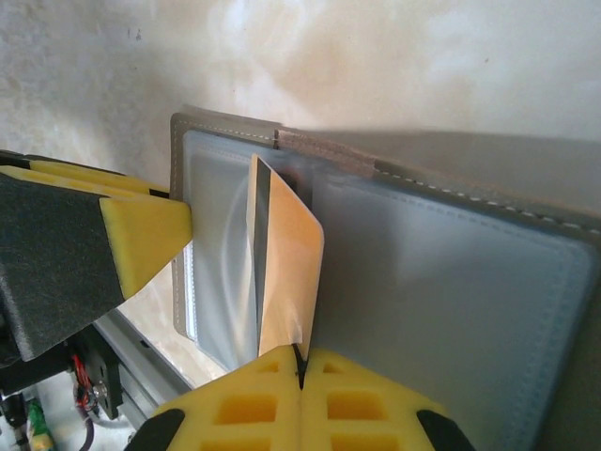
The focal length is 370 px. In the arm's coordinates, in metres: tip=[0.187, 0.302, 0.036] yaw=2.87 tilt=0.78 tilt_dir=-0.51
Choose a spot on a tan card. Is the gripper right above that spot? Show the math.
Tan card: pixel (290, 272)
Where the gripper would land: (349, 337)
Offset right in the image ≈ -0.015 m
Offset up in the image ≈ 0.019 m
Image right, in the arm's axes = (cos(yaw), sin(yaw)) = (cos(2.87), sin(2.87)) = (-0.963, 0.268)
Image up, in the arm's axes = (-sin(yaw), cos(yaw)) = (-0.268, -0.963)
Move = offset right × image right + offset up × image up = -0.015 × (-0.963, 0.268) + 0.019 × (-0.268, -0.963) = (0.009, -0.022) m
New position = tip + move = (0.187, 0.302) + (0.009, -0.022) = (0.196, 0.280) m
Length of the move = √(0.009² + (-0.022)²) = 0.024 m
Lined up (within 0.02 m)? 0.024 ≥ 0.02, so no
